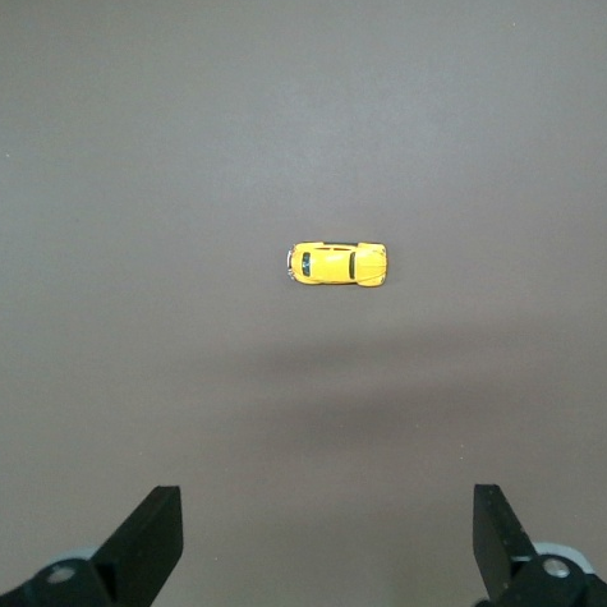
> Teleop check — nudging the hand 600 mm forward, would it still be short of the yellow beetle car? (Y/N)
N
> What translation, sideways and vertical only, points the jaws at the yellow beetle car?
It needs 35 mm left and 76 mm up.
